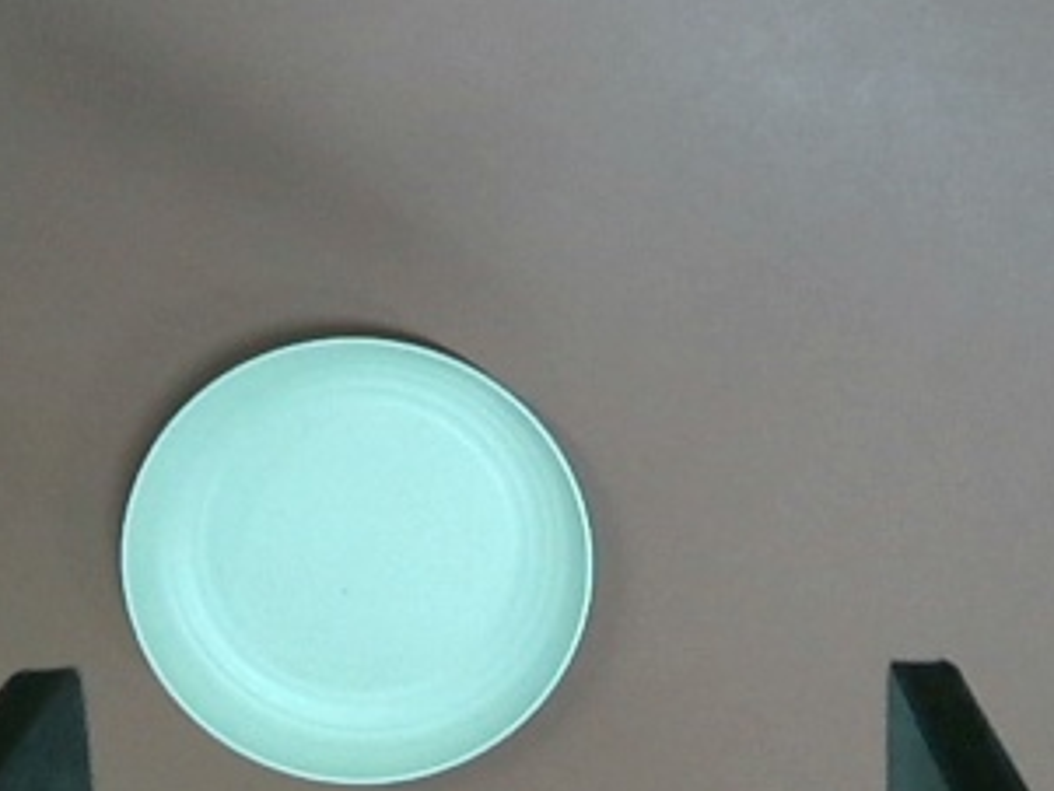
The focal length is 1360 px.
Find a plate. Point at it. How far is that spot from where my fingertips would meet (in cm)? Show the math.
Where the fingertips would meet: at (490, 691), depth ≈ 16.4 cm
Plate: at (355, 544), depth ≈ 66.0 cm
Ahead = object depth − fingertip depth = 66.0 − 16.4 = 49.6 cm
Right of the fingertips ≈ -9.8 cm
Down from the fingertips ≈ 10.9 cm
Total distance = √(ahead² + right² + down²) = √(49.6² + (-9.8)² + 10.9²) = 51.7 cm
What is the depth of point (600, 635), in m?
0.676
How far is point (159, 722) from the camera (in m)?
0.679
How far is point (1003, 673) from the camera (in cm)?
68.2
